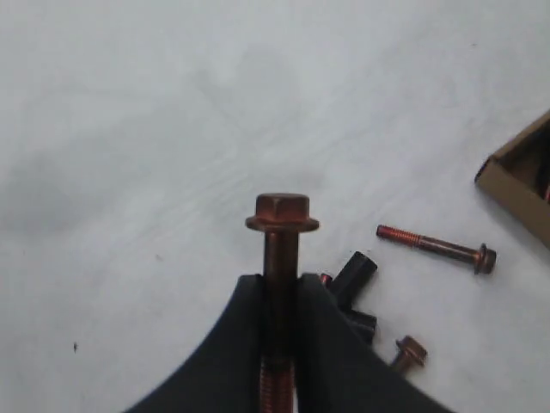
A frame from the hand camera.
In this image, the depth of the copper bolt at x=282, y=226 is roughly 4.1 inches.
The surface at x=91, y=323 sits 12.6 inches from the camera.
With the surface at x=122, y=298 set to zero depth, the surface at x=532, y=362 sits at -2.6 inches.
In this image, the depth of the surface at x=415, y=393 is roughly 2.6 inches.
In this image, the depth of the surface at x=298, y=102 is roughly 13.2 inches.
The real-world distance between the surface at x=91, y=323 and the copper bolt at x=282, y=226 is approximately 10.8 inches.
